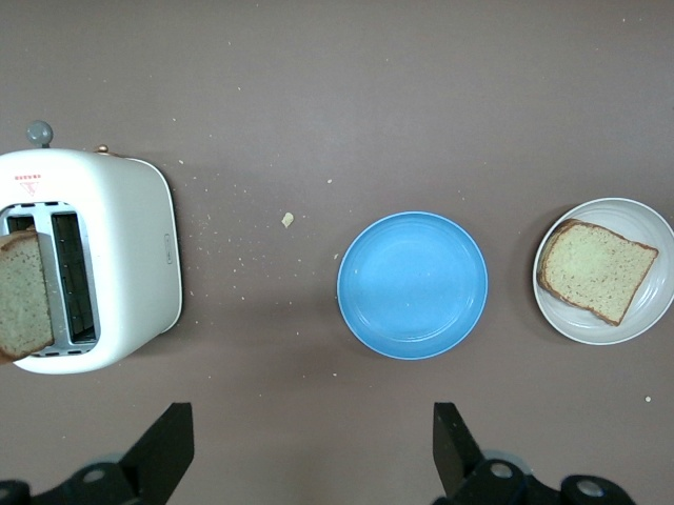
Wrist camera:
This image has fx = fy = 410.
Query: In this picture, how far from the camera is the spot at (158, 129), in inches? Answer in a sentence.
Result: Looking through the camera, the spot at (158, 129) is about 21 in away.
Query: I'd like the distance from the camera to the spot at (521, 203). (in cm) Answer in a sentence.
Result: In camera coordinates, the spot at (521, 203) has a depth of 55 cm.
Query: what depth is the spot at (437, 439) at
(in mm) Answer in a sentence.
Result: The spot at (437, 439) has a depth from the camera of 139 mm.
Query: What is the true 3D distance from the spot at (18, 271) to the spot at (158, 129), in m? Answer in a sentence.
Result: In the real scene, the spot at (18, 271) and the spot at (158, 129) are separated by 0.25 m, point to point.
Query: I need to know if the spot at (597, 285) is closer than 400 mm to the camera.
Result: no
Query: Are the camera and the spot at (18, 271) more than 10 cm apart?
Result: yes
